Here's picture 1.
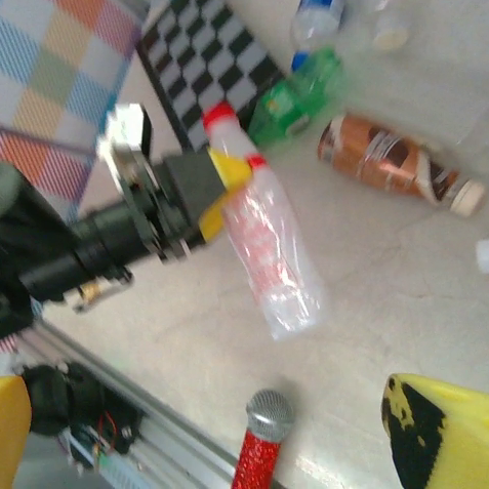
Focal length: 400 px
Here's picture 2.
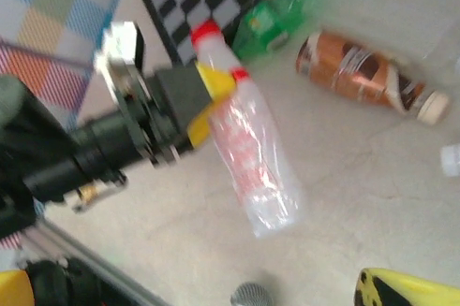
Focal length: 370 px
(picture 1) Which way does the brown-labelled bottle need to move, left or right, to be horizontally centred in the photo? left
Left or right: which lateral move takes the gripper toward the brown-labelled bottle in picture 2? right
